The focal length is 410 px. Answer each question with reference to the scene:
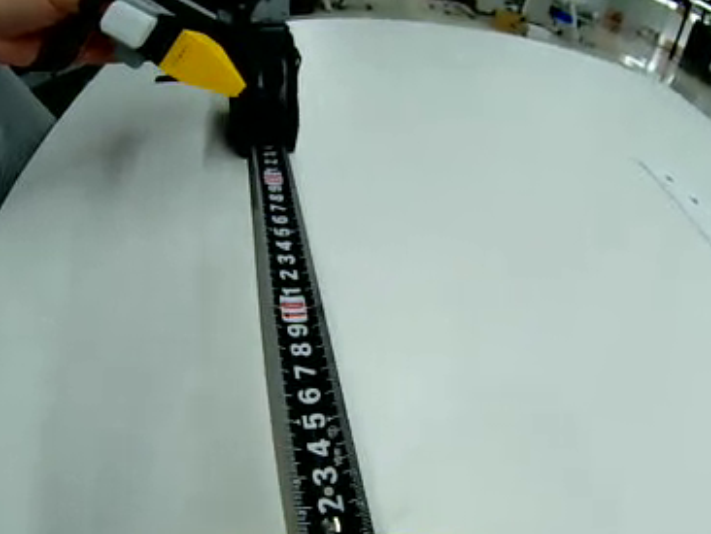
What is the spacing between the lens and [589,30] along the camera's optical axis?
3.810 meters

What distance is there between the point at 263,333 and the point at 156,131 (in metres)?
0.244

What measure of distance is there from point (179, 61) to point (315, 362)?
0.161 metres

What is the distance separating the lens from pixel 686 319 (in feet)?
0.611

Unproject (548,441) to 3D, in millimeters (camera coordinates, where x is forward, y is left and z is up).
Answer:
(139, -78, -66)

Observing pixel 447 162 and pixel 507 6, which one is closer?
pixel 447 162

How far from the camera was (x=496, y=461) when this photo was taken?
0.440 ft

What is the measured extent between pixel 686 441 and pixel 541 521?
0.095m

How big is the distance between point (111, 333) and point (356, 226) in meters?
0.132

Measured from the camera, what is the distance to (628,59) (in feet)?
11.536

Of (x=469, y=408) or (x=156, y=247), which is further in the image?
(x=156, y=247)

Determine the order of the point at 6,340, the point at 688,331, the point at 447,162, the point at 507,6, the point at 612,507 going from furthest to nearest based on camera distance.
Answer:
the point at 507,6, the point at 447,162, the point at 688,331, the point at 6,340, the point at 612,507

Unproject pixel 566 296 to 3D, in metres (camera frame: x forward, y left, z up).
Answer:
(0.189, -0.106, -0.011)

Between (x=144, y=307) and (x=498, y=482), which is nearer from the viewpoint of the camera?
(x=498, y=482)

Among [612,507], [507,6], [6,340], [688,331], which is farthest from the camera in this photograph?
[507,6]

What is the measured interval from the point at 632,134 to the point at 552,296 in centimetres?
30.0

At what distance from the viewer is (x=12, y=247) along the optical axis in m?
0.204

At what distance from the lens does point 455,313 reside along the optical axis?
0.582 feet

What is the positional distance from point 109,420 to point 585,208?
288 mm

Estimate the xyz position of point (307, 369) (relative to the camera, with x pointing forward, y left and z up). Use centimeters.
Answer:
(15.1, 1.8, -3.9)

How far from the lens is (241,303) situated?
176mm

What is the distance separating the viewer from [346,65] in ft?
1.386

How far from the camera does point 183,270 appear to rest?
0.188m
